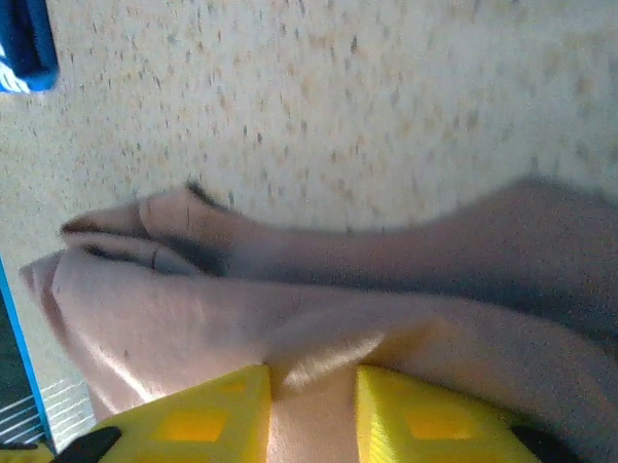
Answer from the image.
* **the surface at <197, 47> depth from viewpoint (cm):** 14.6
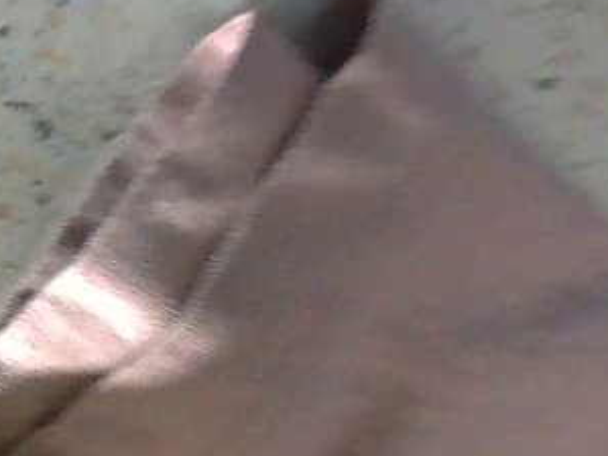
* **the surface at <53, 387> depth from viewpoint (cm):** 12.4
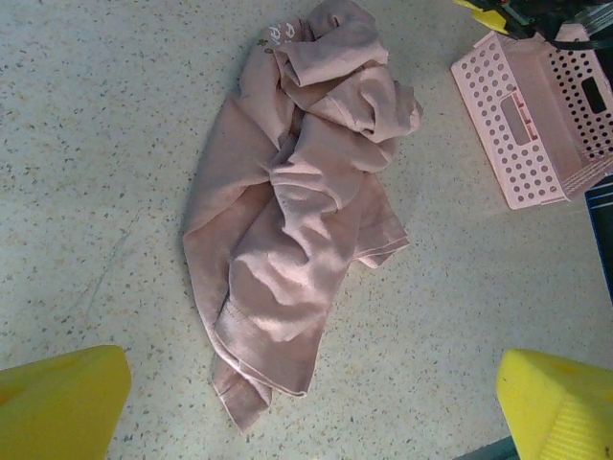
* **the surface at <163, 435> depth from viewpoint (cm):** 25.4
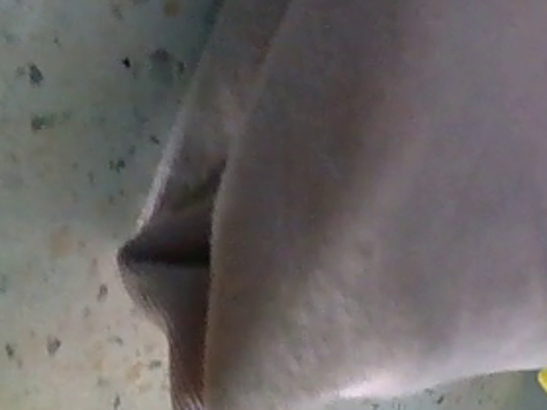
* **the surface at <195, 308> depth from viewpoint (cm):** 9.8
